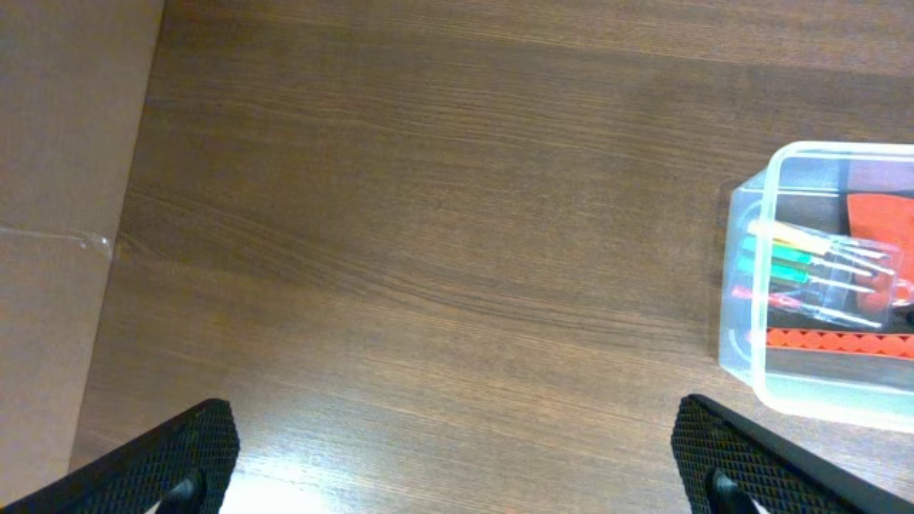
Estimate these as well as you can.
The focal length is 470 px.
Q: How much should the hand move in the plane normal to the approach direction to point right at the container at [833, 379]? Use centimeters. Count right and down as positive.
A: 31.6, 19.0
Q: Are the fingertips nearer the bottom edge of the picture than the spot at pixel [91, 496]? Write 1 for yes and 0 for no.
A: 0
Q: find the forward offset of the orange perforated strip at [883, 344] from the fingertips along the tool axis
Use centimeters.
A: 23.4
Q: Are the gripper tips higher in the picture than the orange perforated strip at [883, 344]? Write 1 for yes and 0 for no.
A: 0
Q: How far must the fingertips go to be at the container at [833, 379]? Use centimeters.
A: 43.7
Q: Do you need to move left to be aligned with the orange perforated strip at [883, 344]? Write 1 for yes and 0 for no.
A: 0
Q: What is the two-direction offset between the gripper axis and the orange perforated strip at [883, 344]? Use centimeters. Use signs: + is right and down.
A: 34.5, 15.5
